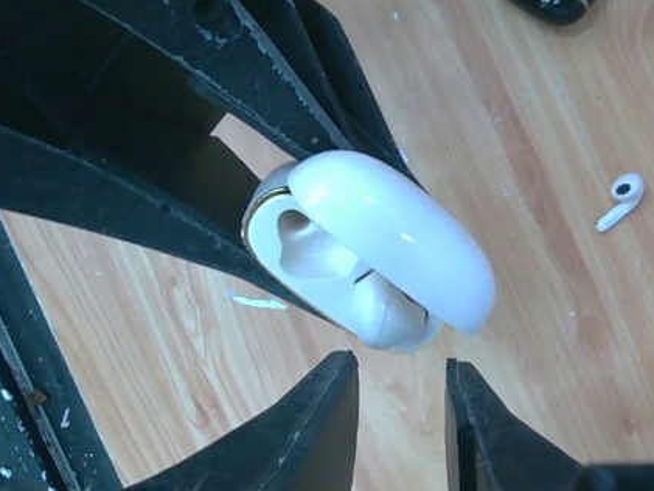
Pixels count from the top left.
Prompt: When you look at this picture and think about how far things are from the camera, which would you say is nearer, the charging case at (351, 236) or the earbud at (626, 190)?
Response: The charging case.

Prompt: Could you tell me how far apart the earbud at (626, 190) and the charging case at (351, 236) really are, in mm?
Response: Approximately 231 millimeters.

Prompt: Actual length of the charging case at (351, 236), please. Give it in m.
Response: Approximately 0.057 meters.

